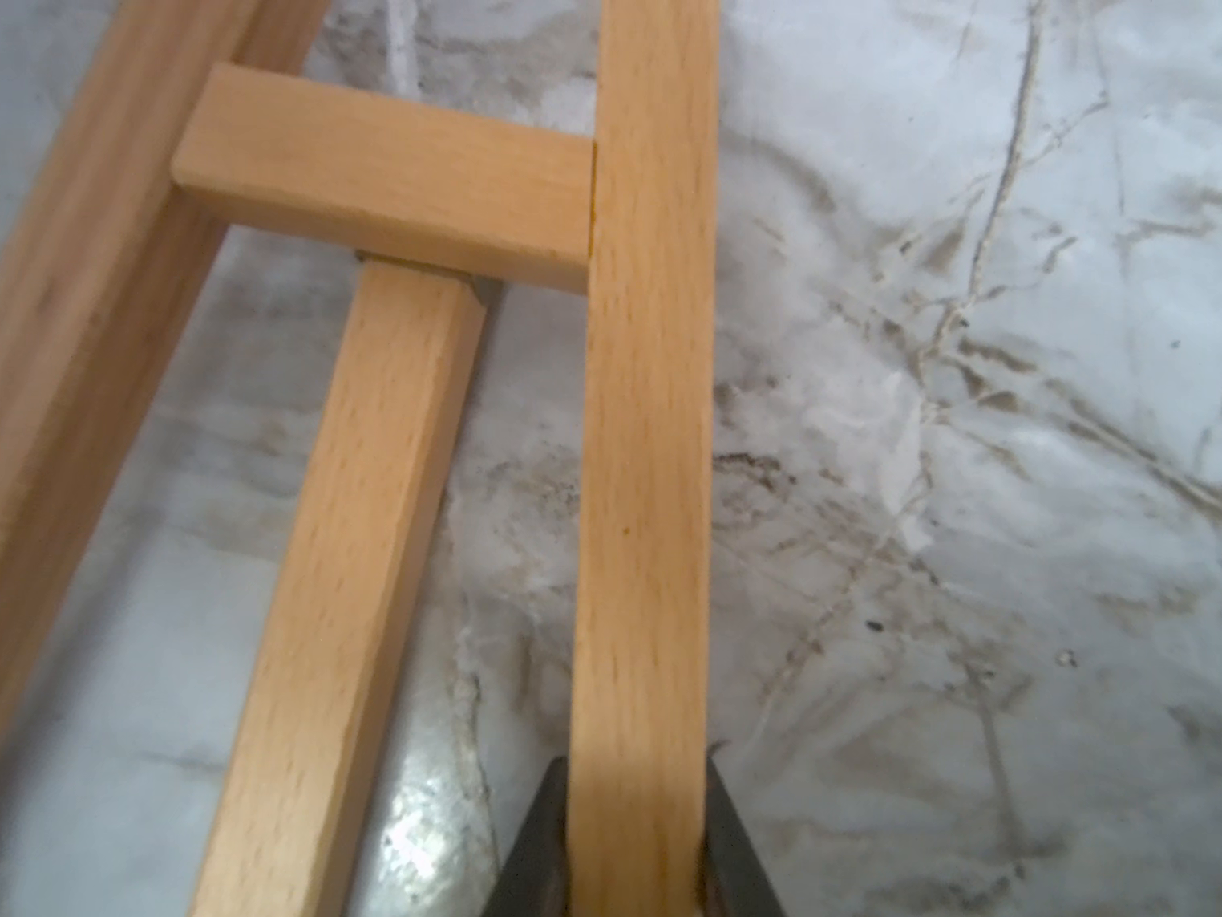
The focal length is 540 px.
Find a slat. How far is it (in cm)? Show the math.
Pixel: (382, 175)
Endpoints: (186, 134), (588, 218)
Size in pixels = sqrt((588 - 186)^2 + (218 - 134)^2) = 411 px
Actual size ≈ 6.0 cm
Depth = focal length * actual size / size in pixels = 540 * 6.0 / 411 = 7.9 cm
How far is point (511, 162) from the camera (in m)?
0.082
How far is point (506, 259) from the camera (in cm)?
8.4
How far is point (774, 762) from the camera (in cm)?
10.0
